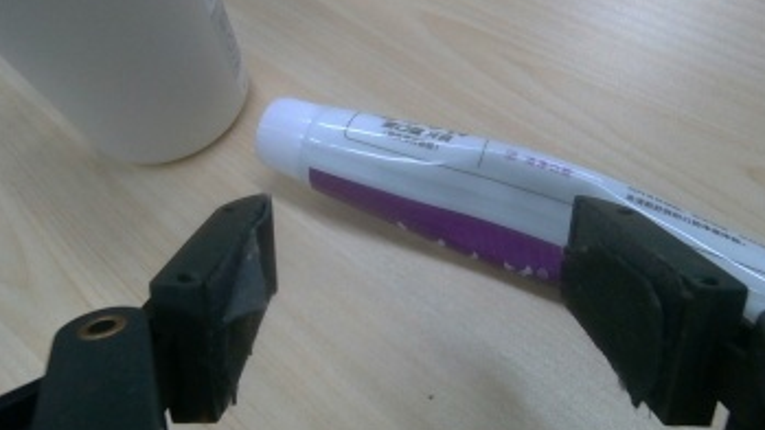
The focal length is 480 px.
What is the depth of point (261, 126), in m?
0.164
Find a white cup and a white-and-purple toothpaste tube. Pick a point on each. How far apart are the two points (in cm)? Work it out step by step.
White cup: at (90, 3), depth ~ 12.7 cm
White-and-purple toothpaste tube: at (467, 189), depth ~ 14.6 cm
Gap across the image ~ 11.6 cm
Depth gap = 14.6 - 12.7 = 1.9 cm
Distance = sqrt(gap across the image**2 + depth gap**2) = sqrt(11.6**2 + 1.9**2) = 11.8 cm
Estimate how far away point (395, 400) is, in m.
0.140
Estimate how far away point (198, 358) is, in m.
0.069
